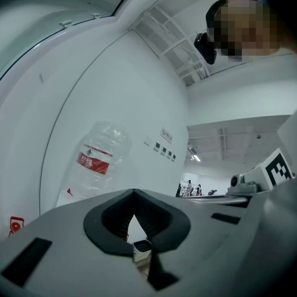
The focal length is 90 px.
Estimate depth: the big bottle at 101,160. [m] ~0.344 metres.
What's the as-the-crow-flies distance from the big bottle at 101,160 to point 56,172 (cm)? ~34.6 centimetres.
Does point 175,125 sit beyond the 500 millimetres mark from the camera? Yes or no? Yes.
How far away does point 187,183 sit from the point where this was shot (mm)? ~5640 millimetres.
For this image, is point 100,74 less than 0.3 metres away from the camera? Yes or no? No.
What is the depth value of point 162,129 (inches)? ~41.5 inches.
